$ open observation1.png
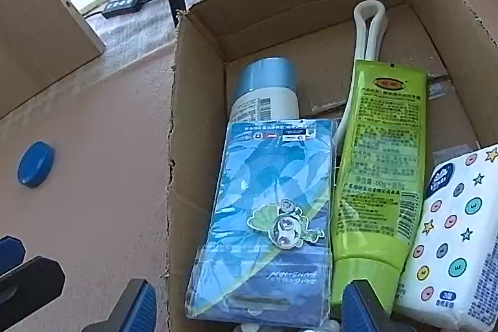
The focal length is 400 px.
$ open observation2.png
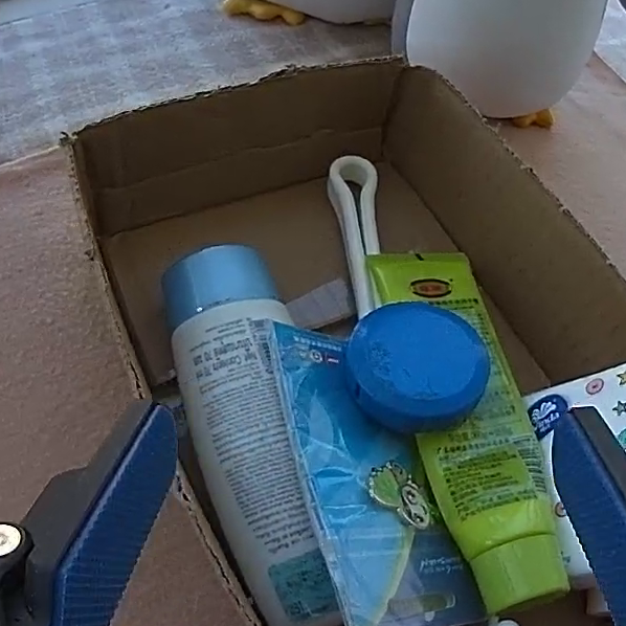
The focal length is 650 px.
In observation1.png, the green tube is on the right.
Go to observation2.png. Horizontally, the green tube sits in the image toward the right.
